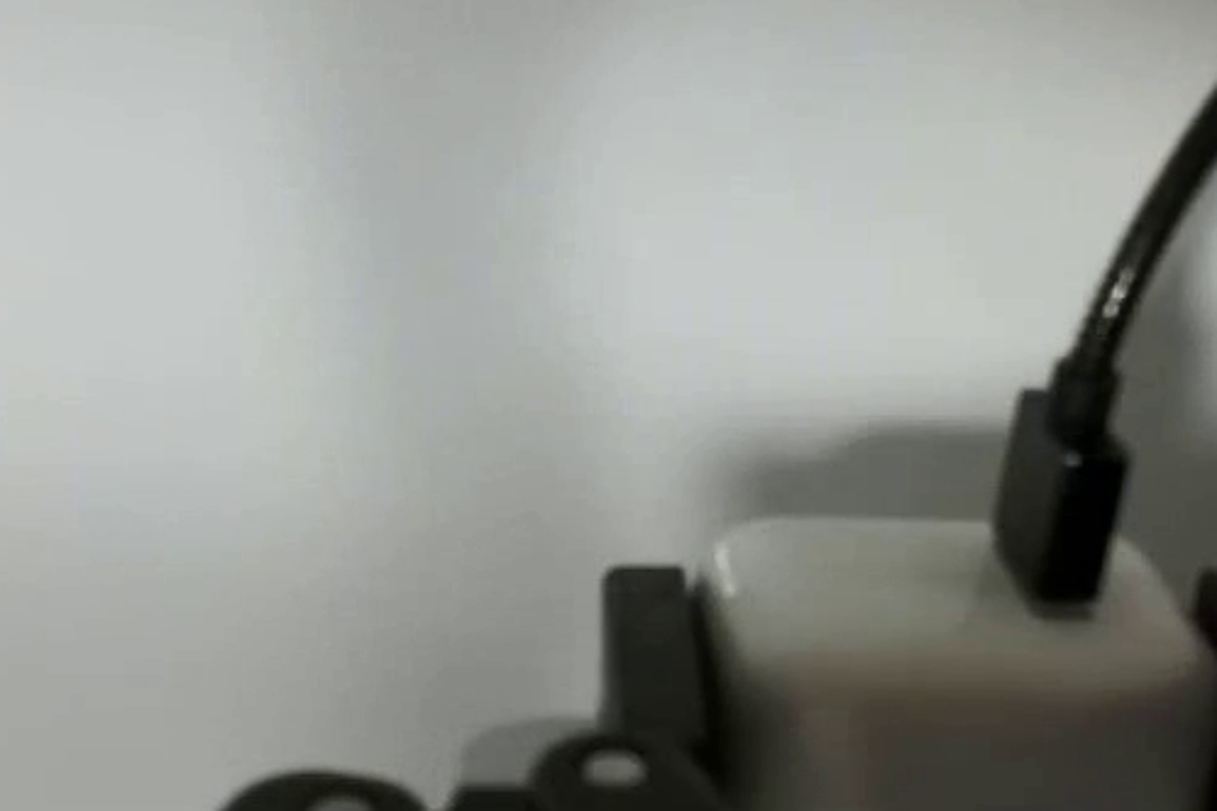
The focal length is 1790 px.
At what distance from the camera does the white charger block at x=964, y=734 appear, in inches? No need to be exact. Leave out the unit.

6

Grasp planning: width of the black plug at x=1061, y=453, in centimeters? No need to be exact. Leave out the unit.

1

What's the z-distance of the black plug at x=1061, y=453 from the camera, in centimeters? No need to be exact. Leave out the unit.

16

